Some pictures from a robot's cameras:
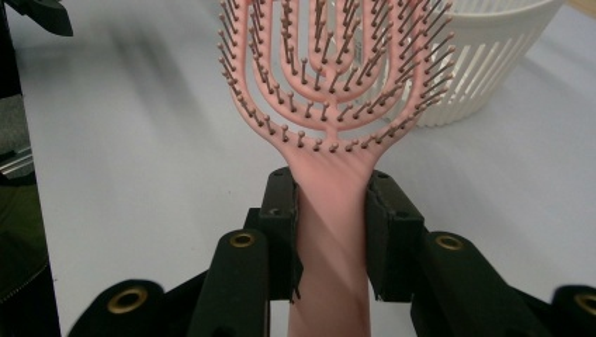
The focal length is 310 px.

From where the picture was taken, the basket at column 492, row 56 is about eighteen centimetres away.
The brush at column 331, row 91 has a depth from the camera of eight centimetres.
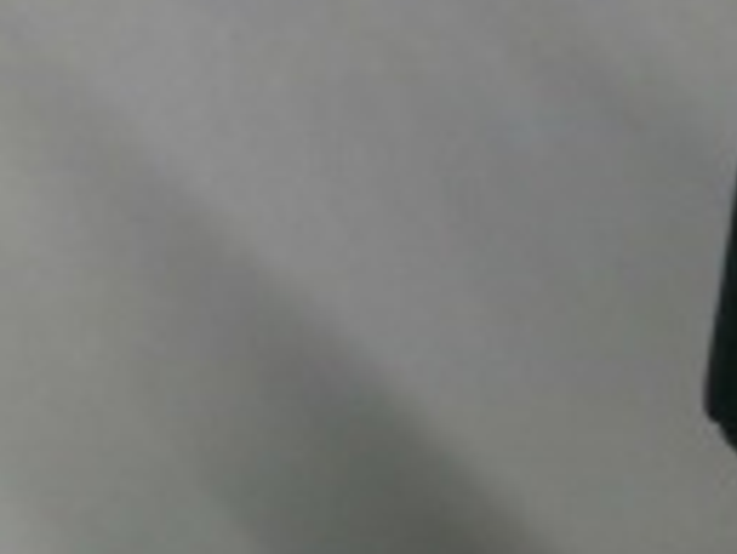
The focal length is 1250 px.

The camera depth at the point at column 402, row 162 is seventeen centimetres.
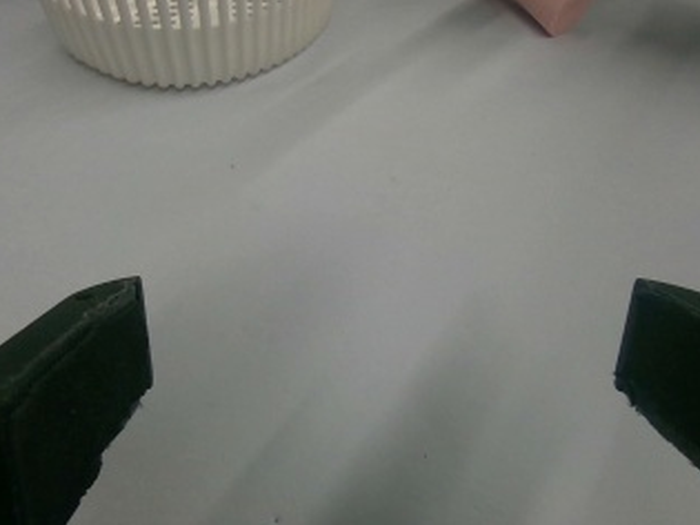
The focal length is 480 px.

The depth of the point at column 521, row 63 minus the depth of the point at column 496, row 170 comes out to six centimetres.
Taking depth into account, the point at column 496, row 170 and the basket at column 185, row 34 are fifteen centimetres apart.
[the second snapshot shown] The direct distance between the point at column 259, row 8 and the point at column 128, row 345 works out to five centimetres.
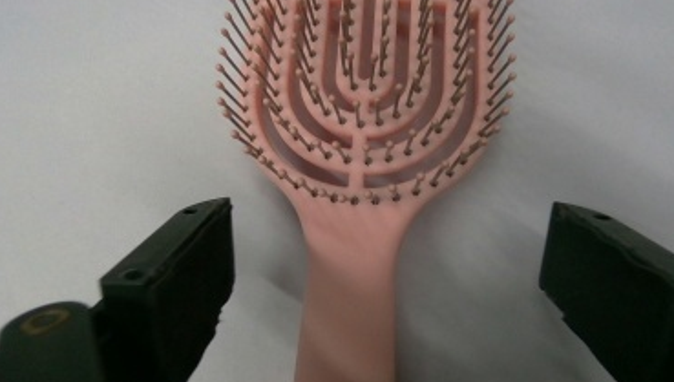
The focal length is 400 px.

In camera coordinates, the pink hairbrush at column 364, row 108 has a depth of ten centimetres.
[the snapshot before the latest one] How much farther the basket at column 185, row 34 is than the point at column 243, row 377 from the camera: five centimetres.
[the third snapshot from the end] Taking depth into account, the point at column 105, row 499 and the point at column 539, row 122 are seven centimetres apart.
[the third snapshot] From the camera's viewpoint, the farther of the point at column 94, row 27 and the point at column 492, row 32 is the point at column 492, row 32.
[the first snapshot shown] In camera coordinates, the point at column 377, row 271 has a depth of eight centimetres.
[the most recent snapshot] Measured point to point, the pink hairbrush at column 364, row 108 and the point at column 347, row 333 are five centimetres apart.
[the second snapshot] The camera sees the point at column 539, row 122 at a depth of seventeen centimetres.
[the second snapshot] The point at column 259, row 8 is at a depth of seventeen centimetres.
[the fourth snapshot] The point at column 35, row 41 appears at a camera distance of thirteen centimetres.
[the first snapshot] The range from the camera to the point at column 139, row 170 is twenty-four centimetres.
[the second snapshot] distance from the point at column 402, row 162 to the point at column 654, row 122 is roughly three centimetres
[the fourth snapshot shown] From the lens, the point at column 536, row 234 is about eleven centimetres away.
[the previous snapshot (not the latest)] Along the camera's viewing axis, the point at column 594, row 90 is twenty-seven centimetres out.
